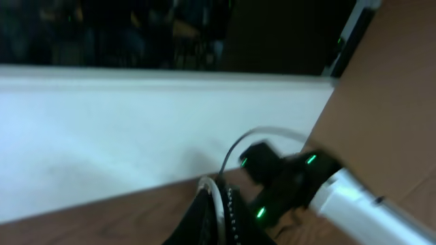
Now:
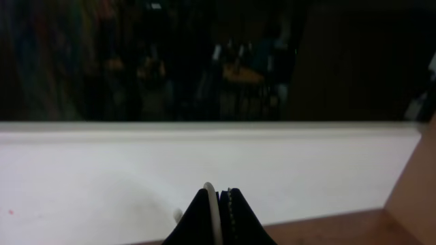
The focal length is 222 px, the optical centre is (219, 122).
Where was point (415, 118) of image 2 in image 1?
[331, 74]
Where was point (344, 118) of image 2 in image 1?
[274, 72]
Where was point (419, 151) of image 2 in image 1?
[331, 102]
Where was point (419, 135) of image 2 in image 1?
[332, 89]
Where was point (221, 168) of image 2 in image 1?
[151, 122]
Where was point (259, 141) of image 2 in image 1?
[192, 92]
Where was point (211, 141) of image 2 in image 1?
[138, 91]
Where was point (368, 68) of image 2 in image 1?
[297, 23]
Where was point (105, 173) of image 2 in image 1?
out of view
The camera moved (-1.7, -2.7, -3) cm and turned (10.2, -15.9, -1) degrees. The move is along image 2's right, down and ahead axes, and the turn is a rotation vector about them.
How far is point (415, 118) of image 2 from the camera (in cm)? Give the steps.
Same point in image 1: (331, 74)
Lens distortion: small
With the camera's turn undone = (331, 74) rotated by (-10.2, 15.9, 1) degrees = (420, 112)
Disparity in y = 112 - 118 = -6 px, too small to triangulate
Estimated depth ~ 83.2 cm
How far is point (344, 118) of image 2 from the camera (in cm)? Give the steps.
Same point in image 1: (274, 72)
Lens distortion: small
With the camera's turn undone = (274, 72) rotated by (-10.2, 15.9, 1) degrees = (345, 111)
Disparity in y = 111 - 118 = -7 px, too small to triangulate
Estimated depth ~ 84.2 cm
